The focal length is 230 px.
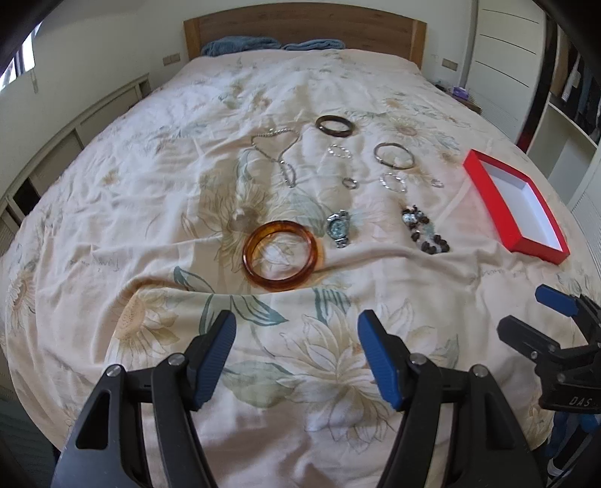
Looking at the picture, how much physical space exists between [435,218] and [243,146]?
296 millimetres

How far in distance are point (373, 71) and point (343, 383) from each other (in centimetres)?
130.9

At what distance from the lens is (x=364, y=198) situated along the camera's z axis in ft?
0.920

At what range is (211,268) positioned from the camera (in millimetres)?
200

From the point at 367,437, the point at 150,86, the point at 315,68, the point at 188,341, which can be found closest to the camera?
the point at 367,437

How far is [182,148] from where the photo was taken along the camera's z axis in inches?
13.20

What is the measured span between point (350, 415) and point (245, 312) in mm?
118

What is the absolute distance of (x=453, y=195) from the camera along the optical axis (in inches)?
11.25

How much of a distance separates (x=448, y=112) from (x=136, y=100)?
2.129 m

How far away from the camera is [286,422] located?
0.413 ft

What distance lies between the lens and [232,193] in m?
0.273

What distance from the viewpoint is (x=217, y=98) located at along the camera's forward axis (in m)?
0.496

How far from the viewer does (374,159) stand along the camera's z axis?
0.336 meters

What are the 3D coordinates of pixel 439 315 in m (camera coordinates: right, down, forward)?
(0.125, 0.055, 0.169)

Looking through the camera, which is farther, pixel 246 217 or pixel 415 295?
pixel 246 217

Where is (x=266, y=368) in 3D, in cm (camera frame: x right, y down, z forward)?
(-2.2, 8.6, 15.5)

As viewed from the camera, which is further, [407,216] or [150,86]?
[150,86]

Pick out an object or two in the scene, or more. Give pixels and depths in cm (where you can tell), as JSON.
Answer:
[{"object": "amber bangle", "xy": [281, 254]}, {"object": "watch", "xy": [339, 227], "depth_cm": 25.3}, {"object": "necklace", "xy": [280, 154]}, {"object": "dark bangle", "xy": [334, 125]}, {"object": "flowery bedspread", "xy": [150, 210], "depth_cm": 24.7}]
